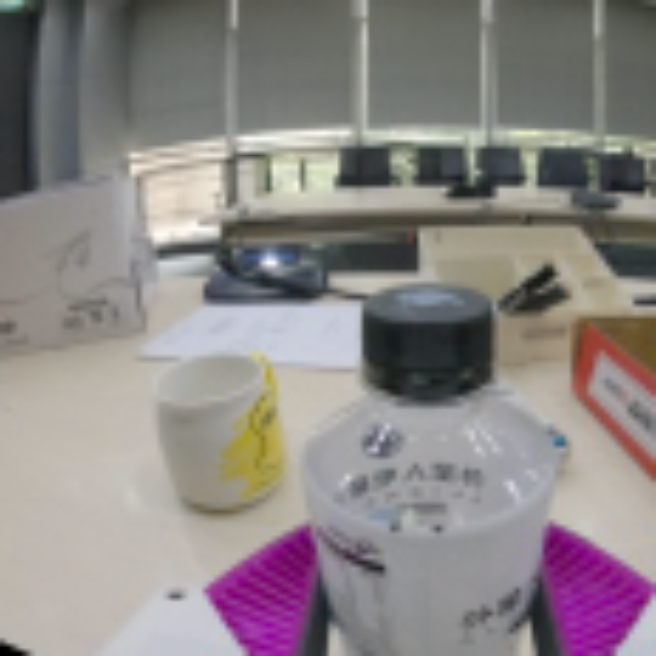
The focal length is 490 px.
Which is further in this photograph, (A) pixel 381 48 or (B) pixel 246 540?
(A) pixel 381 48

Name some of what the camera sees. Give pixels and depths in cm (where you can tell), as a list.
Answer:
- light wooden table [53,494]: 34.2 cm
- clear plastic water bottle [432,540]
- yellow mug [223,432]: 30.0 cm
- white box [53,268]: 61.6 cm

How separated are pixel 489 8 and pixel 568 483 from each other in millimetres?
5521

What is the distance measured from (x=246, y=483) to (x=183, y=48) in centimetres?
551.8

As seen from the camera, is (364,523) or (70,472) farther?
(70,472)

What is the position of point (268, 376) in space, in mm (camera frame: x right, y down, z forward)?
(-42, 33, 343)

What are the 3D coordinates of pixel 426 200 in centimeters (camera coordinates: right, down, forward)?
(40.6, -54.3, 202.3)

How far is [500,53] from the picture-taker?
4.477 meters

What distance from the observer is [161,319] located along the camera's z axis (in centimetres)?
73.9

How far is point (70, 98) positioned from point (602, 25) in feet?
18.749

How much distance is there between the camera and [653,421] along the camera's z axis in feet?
0.969

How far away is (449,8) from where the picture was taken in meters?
4.340

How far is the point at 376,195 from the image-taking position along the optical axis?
2.344m

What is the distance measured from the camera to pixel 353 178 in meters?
4.595

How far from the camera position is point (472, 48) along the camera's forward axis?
448.5 centimetres

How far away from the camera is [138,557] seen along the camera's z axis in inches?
11.05

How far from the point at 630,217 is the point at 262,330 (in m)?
1.551

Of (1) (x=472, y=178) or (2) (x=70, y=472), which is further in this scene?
(1) (x=472, y=178)
